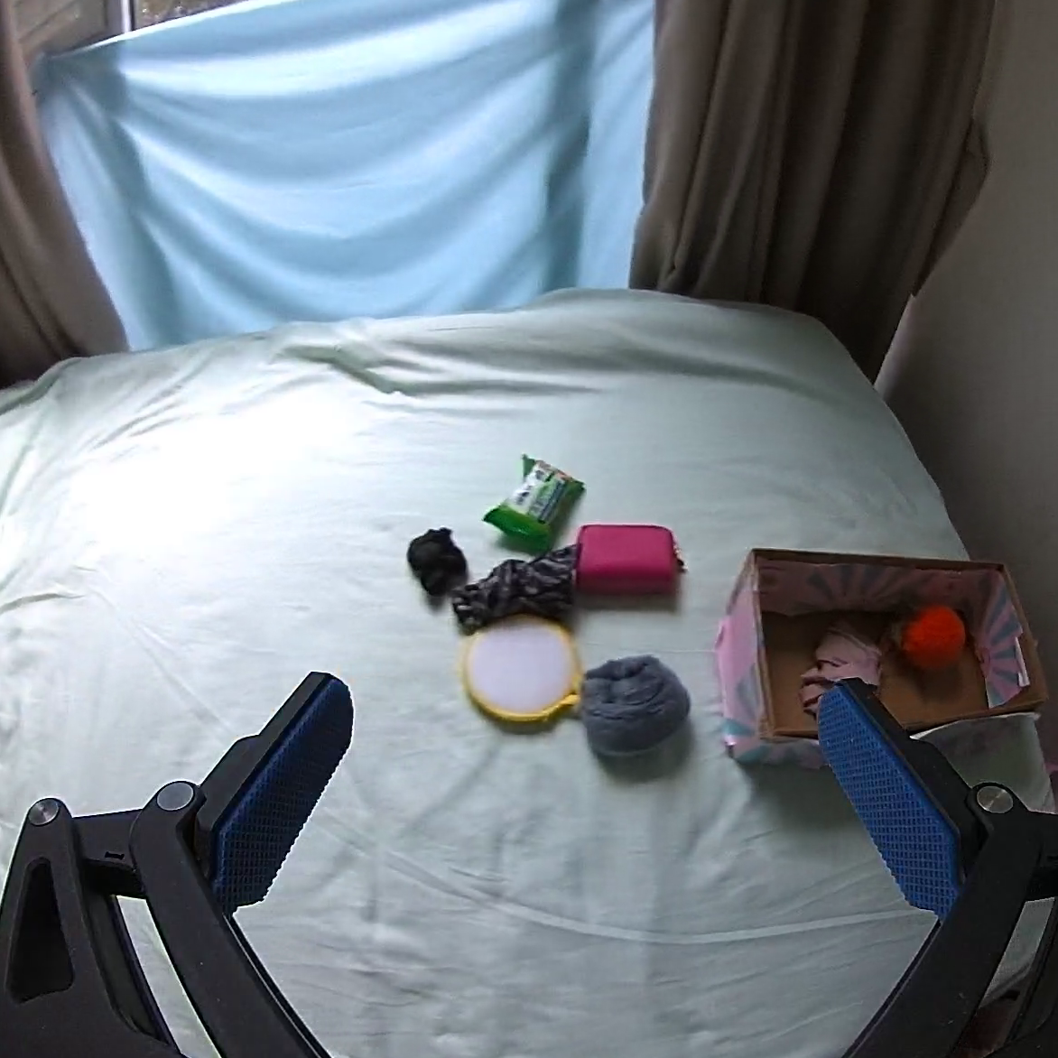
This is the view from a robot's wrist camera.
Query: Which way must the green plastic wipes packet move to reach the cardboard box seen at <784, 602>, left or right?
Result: right
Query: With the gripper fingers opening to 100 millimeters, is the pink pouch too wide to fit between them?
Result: no
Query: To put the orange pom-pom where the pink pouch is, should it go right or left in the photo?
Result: left
